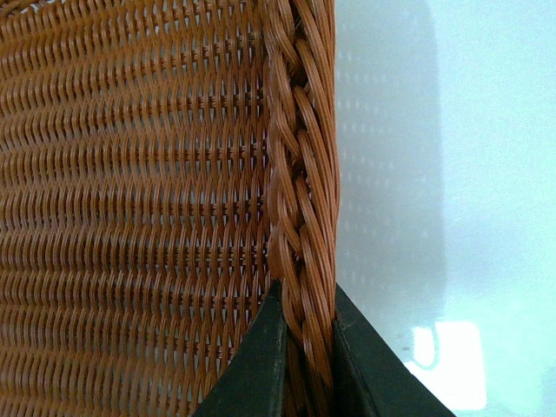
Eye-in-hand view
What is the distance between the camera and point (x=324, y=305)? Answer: 0.074 m.
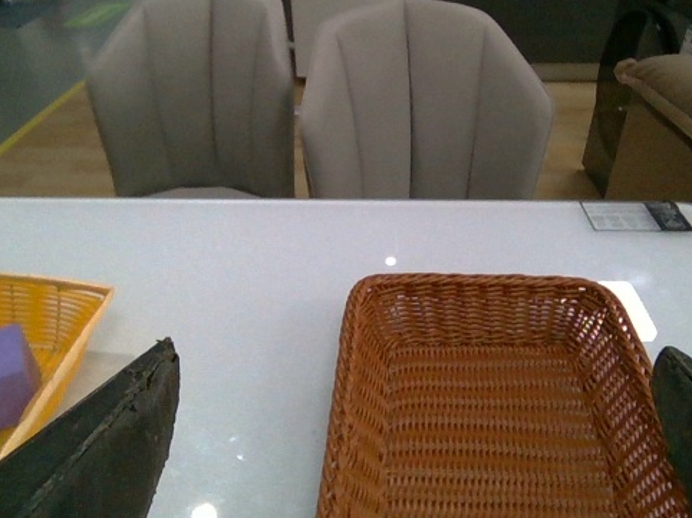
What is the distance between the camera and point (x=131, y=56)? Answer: 1.174 m.
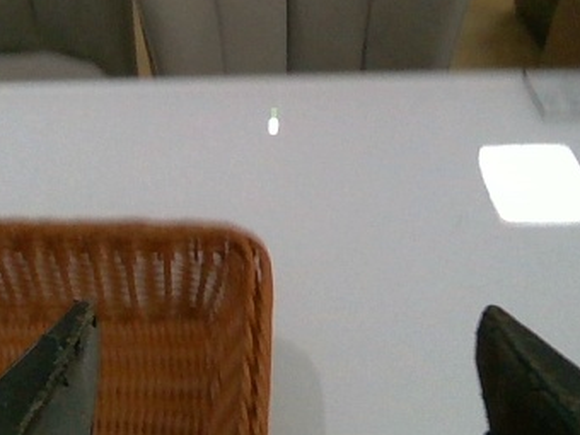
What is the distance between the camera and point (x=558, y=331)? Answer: 0.474 m.
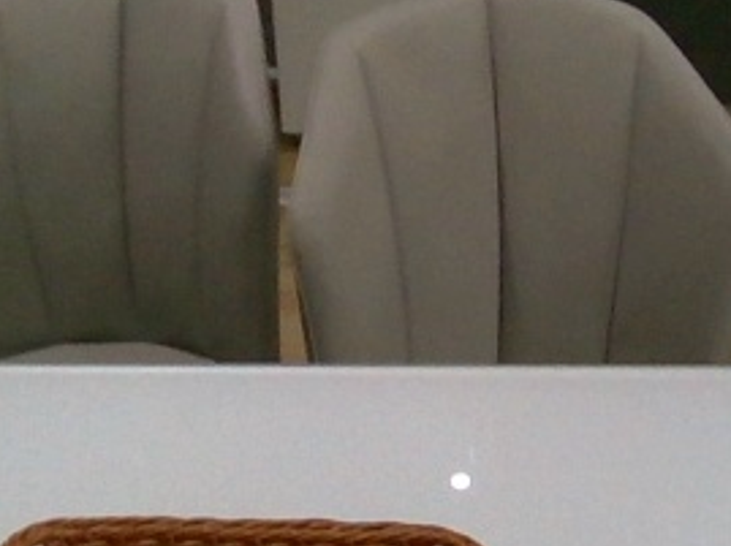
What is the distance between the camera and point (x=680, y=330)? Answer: 1.057 m.
